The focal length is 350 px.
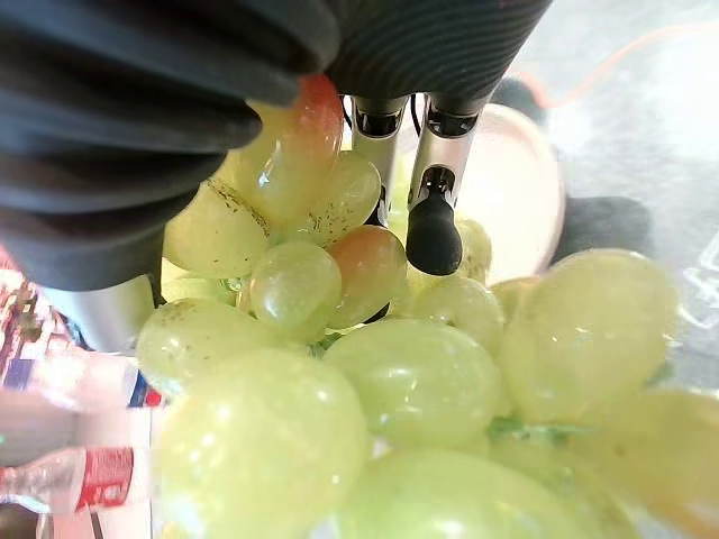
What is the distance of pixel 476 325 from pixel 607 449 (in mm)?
34

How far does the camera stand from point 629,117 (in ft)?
0.75

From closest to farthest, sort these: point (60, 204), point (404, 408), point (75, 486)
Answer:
point (60, 204) < point (404, 408) < point (75, 486)

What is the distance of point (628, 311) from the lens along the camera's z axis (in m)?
0.07

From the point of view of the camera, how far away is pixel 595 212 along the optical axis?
227 mm

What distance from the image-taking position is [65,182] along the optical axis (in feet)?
0.16

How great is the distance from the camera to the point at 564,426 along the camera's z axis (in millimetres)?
76

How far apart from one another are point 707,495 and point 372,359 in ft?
0.20

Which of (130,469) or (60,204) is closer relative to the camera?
(60,204)

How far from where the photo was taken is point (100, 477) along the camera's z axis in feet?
1.14

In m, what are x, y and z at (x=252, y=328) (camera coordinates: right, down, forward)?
(-0.021, 0.009, 0.080)

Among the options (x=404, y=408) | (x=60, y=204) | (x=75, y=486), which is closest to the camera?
(x=60, y=204)

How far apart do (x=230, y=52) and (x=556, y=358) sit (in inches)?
3.22

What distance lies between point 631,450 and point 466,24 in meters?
0.09

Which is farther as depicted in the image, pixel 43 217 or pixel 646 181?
pixel 646 181

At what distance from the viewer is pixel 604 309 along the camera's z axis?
0.07m

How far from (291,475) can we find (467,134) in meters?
0.11

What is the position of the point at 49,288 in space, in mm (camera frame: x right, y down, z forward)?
(-54, 0, 65)

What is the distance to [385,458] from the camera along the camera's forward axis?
6.8 cm

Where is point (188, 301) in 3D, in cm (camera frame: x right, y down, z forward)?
(-3.6, 0.3, 8.1)

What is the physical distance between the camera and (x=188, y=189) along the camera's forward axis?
0.198ft

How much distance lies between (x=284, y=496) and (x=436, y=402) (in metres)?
0.03

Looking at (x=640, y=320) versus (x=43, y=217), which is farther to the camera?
(x=640, y=320)
